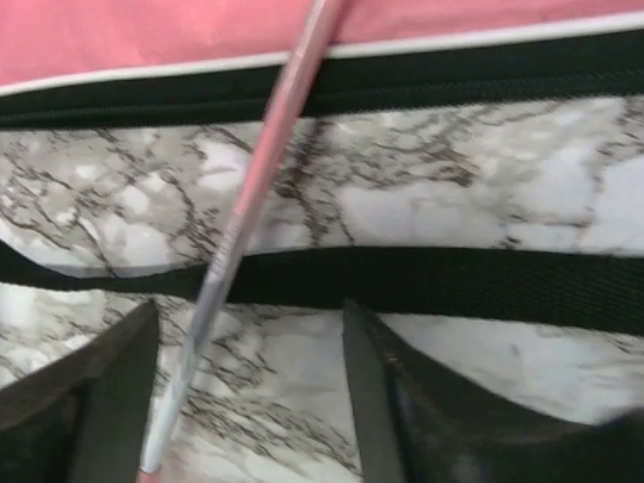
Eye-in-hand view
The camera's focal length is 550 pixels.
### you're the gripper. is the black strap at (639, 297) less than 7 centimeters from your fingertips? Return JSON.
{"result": false}

